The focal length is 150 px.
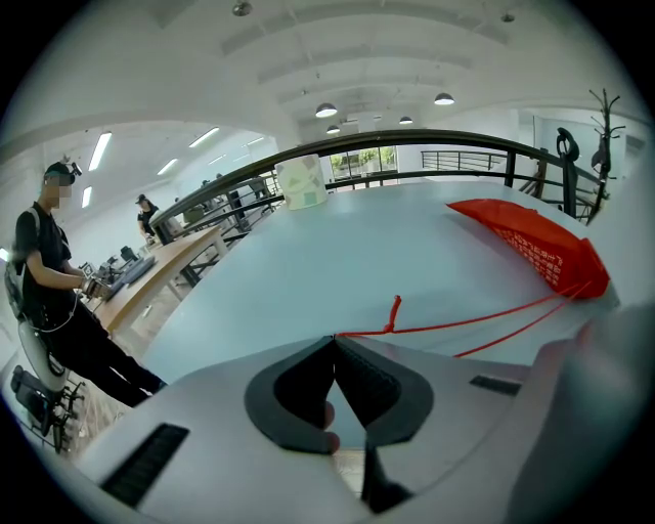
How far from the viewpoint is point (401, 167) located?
504.0 centimetres

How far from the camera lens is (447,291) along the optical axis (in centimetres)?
14.5

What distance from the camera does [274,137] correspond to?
3.706 metres

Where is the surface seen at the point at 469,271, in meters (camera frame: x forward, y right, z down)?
(0.157, 0.178, 0.015)

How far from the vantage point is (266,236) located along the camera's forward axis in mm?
393

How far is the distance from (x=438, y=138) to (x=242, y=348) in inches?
41.78

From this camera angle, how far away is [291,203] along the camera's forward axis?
0.566 meters

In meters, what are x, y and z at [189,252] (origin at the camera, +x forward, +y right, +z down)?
(0.611, -0.689, -0.036)

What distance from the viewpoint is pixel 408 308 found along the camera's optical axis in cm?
14.3

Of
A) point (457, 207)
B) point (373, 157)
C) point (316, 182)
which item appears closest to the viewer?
point (457, 207)

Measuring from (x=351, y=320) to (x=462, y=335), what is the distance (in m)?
0.105

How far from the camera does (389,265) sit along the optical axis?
0.203 m

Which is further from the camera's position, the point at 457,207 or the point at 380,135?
the point at 380,135

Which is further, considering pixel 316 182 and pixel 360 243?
pixel 316 182

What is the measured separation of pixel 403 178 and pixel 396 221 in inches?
25.05

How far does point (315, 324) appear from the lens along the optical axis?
0.150 m

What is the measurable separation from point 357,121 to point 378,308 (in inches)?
257.25
